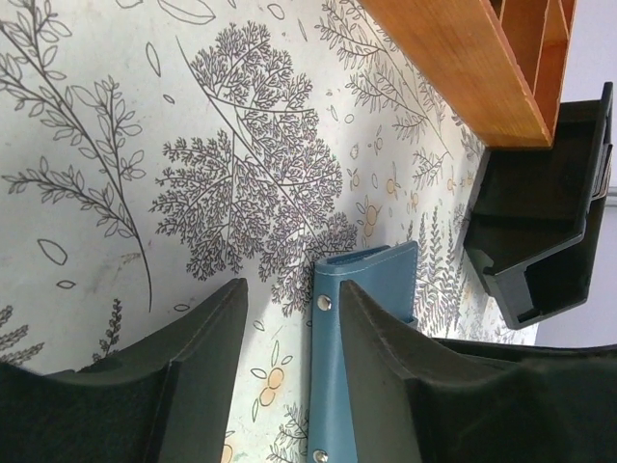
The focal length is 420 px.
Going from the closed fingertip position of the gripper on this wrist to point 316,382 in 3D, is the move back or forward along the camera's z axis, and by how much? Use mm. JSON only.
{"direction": "forward", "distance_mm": 31}

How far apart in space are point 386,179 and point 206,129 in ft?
0.393

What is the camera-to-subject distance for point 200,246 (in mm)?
135

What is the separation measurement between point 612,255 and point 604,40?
365mm

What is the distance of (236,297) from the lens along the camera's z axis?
130 millimetres

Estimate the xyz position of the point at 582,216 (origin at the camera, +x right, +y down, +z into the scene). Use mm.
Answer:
(187, -10, 285)

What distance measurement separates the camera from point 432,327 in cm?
30.2

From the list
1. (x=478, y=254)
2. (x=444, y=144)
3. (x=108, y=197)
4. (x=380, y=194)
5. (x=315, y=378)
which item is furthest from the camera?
(x=478, y=254)

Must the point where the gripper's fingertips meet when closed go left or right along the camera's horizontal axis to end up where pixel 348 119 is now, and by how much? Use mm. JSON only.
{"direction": "right", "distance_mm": 25}

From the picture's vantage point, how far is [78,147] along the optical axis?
10.3 cm

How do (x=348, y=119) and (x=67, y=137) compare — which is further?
(x=348, y=119)

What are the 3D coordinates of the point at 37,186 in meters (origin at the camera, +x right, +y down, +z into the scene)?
(-0.065, -0.011, 0.097)

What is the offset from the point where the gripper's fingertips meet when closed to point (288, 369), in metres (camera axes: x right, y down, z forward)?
(-0.002, 0.040, 0.030)

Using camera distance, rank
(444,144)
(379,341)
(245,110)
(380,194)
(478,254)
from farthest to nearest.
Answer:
1. (478,254)
2. (444,144)
3. (380,194)
4. (245,110)
5. (379,341)

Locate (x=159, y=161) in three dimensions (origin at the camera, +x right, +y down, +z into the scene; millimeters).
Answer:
(-44, -21, 121)

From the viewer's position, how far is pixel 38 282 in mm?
99

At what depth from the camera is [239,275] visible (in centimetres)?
15.0

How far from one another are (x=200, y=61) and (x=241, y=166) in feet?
0.119

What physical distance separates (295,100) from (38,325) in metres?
0.116

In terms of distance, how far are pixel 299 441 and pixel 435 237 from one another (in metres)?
0.163

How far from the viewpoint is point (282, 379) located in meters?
0.176

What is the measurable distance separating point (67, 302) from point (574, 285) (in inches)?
15.67

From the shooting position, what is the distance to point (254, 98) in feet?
0.480

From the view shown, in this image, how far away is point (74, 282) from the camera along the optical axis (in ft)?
0.347

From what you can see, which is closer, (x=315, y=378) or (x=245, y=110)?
(x=245, y=110)

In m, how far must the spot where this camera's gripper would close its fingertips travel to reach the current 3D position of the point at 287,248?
0.024

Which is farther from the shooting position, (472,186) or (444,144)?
(472,186)
